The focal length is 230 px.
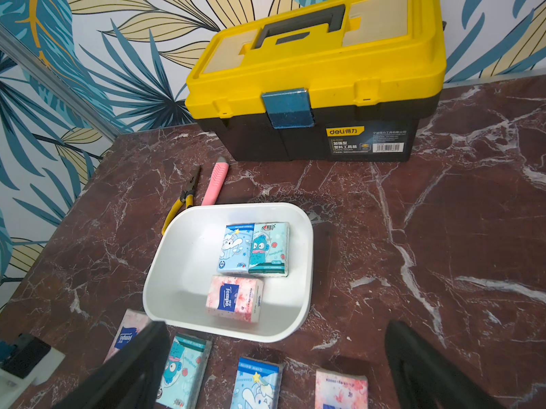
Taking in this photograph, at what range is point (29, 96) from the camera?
605 mm

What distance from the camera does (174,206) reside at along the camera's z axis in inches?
18.88

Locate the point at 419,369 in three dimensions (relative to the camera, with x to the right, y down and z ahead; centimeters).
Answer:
(4.7, 4.9, 7.4)

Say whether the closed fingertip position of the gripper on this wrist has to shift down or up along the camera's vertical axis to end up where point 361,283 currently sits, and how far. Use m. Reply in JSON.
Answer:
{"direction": "down", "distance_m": 0.049}

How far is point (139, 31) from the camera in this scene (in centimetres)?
48.6

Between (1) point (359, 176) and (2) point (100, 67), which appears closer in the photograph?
(1) point (359, 176)

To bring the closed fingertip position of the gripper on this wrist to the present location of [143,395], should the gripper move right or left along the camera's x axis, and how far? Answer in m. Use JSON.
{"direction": "left", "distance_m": 0.047}

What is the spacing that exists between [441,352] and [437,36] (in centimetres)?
32.0

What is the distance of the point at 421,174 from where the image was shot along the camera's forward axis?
1.151ft

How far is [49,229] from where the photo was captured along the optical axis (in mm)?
648

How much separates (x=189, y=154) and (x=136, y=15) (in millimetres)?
273

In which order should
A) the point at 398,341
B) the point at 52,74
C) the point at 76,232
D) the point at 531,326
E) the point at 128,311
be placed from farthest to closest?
the point at 52,74
the point at 76,232
the point at 128,311
the point at 531,326
the point at 398,341

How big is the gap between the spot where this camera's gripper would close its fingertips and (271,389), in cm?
22.0

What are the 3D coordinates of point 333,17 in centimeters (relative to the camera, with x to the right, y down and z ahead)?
(8.2, -23.7, 30.8)

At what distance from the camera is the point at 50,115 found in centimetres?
64.4

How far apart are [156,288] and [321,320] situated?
24.7 cm

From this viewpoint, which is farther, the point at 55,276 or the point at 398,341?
the point at 55,276

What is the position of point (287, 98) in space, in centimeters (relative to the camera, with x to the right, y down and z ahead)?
(2.0, -13.2, 30.4)

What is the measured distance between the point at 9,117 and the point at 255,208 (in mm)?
694

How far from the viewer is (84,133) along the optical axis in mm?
722

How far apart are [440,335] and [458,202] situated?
165mm

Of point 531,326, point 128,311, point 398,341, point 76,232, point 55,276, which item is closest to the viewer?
point 398,341

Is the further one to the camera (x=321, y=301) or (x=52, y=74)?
(x=52, y=74)

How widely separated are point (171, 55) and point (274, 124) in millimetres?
347

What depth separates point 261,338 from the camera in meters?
0.253

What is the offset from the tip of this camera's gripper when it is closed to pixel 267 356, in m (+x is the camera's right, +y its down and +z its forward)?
(-0.009, 0.136, 0.208)

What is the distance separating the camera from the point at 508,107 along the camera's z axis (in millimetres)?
355
